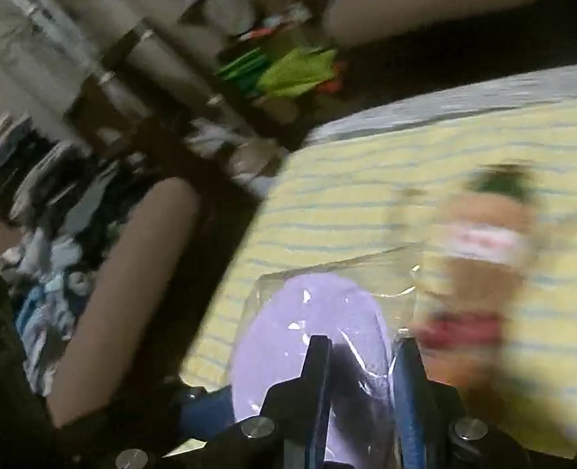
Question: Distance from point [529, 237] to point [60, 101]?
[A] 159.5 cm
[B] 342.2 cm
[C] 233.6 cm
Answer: [A] 159.5 cm

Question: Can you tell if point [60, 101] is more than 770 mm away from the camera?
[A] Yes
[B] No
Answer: [A] Yes

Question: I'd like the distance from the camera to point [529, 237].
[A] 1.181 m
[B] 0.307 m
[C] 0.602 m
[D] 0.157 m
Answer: [B] 0.307 m

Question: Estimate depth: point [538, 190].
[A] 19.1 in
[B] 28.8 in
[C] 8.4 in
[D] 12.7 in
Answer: [D] 12.7 in

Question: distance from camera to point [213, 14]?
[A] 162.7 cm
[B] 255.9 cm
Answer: [A] 162.7 cm

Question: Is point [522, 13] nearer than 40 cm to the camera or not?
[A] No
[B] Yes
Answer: [A] No

